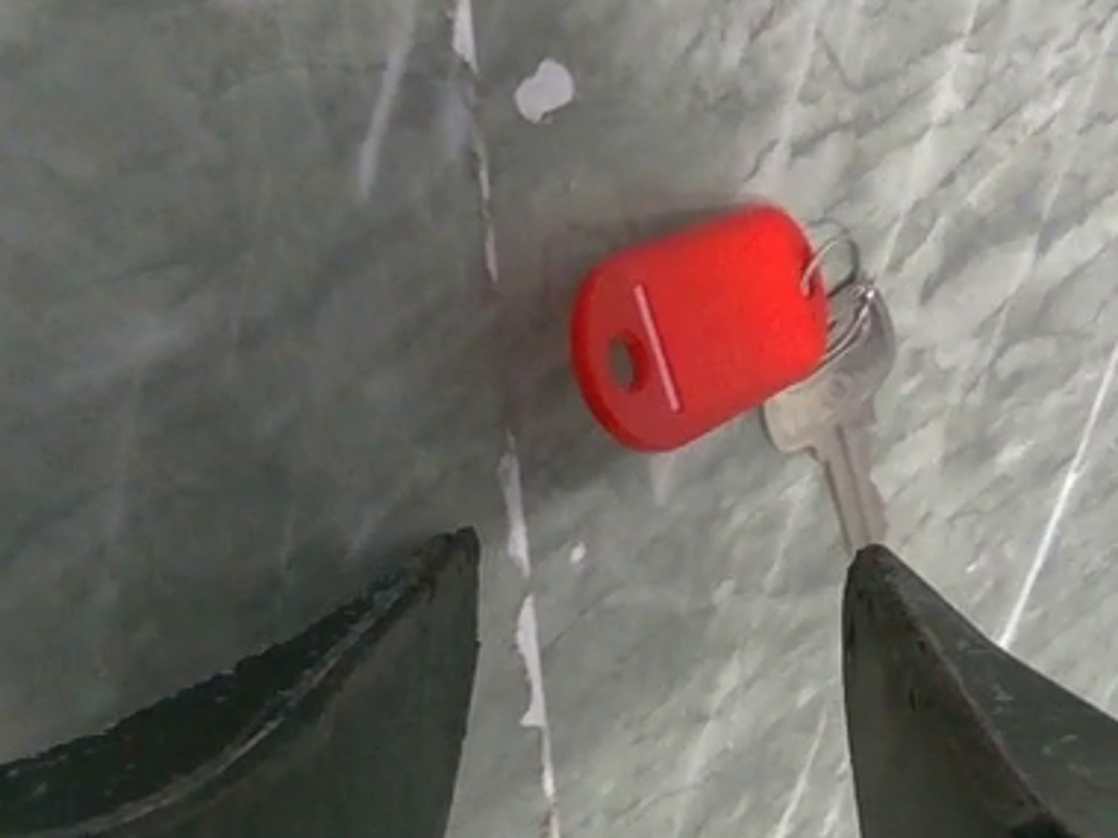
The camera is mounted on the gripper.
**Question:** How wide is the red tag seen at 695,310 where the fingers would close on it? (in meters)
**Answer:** 0.022 m

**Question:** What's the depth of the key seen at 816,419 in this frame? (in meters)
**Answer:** 0.185 m

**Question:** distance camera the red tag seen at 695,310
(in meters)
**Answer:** 0.143 m

